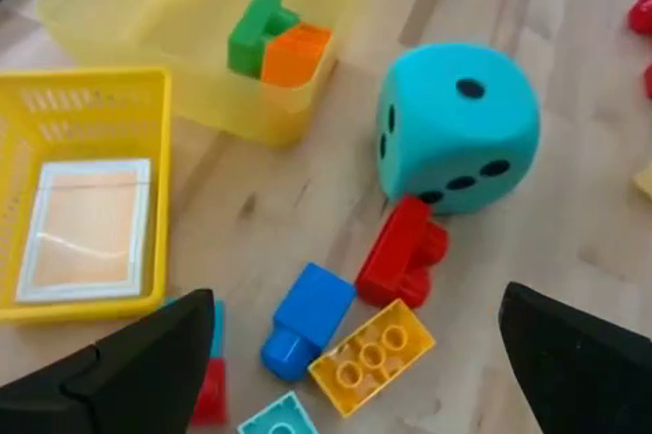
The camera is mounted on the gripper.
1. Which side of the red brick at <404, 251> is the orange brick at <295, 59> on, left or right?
Left
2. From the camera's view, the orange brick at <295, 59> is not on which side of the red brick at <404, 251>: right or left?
Right
